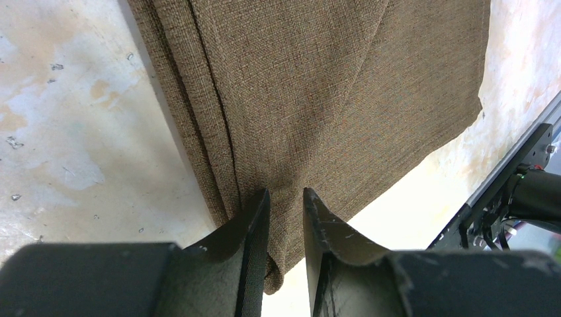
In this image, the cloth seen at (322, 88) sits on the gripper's right.
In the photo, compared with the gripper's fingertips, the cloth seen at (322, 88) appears higher.
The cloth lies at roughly 5.8 inches from the camera.
